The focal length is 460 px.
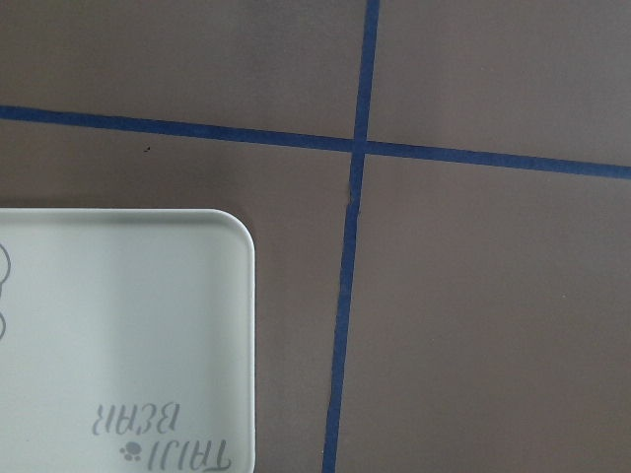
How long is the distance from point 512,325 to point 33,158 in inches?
15.27

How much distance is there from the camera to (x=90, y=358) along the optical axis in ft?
1.126

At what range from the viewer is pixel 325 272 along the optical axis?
0.351m

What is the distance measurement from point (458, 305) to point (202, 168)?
0.739 feet

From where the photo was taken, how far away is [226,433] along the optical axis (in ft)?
1.152

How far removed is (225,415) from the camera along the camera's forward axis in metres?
0.350

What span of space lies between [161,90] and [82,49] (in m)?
0.064

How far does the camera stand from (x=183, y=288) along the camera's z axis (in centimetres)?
34.4

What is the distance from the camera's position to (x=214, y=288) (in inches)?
13.57

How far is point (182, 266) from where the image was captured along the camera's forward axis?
34.3 cm

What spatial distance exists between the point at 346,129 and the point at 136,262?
18.7 cm

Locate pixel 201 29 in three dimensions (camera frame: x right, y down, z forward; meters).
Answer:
(-0.086, -0.153, 0.339)

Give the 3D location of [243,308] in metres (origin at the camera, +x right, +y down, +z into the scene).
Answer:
(-0.056, 0.056, 0.346)

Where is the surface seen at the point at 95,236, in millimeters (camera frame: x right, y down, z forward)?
(-165, 1, 339)

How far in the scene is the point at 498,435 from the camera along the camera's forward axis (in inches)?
14.39

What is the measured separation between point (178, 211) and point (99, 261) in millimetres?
71

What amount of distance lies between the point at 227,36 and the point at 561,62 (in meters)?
0.258

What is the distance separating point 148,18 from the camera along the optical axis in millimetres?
336
